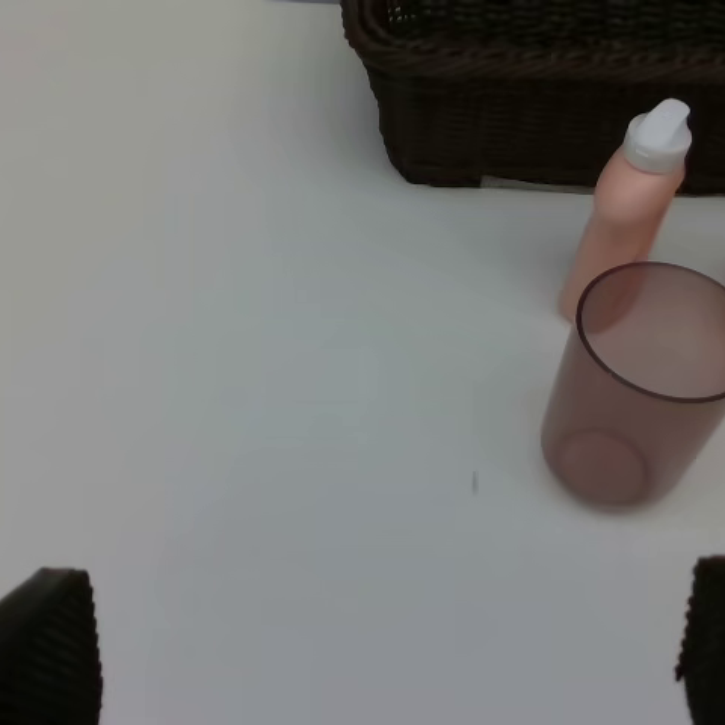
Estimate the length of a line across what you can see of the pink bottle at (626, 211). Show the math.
Physical span ≈ 3.3 cm
Opposite edges: (593, 196), (659, 226)
Span in the image = √((659 − 593)² + (226 − 196)²) = 72 px
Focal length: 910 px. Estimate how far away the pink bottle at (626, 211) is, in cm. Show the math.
Distance from the camera = focal length × physical span / span in the image = 910 × 3.3 / 72 = 41.7 cm
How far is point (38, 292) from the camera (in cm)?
46.6
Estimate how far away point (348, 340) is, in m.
0.46
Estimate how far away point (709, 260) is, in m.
0.51
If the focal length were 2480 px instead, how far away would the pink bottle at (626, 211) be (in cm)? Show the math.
Distance from the camera = focal length × physical span / span in the image = 2480 × 3.3 / 72 = 113.7 cm
